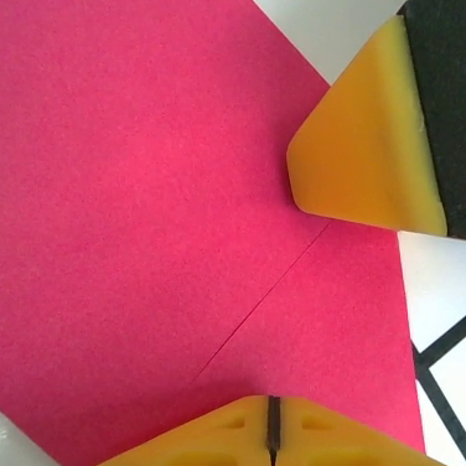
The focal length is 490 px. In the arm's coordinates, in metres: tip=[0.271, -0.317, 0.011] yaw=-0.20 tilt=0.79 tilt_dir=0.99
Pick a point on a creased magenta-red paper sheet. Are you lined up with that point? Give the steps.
Creased magenta-red paper sheet: pixel (93, 242)
Spot straight below the gripper: (267, 421)
Offset right in the image ≈ -0.035 m
Offset up in the image ≈ 0.034 m
Image right, in the arm's axes = (cos(yaw), sin(yaw)) = (cos(-0.20), sin(-0.20)) = (0.980, -0.199)
Image up, in the arm's axes = (-sin(yaw), cos(yaw)) = (0.199, 0.980)
Move = offset right × image right + offset up × image up = -0.035 × (0.980, -0.199) + 0.034 × (0.199, 0.980) = (-0.028, 0.040) m
New position = tip + move = (0.271, -0.317) + (-0.028, 0.040) = (0.243, -0.277) m
Length of the move = √((-0.028)² + 0.040²) = 0.049 m
Lined up (within 0.02 m)? 0.049 ≥ 0.02, so no
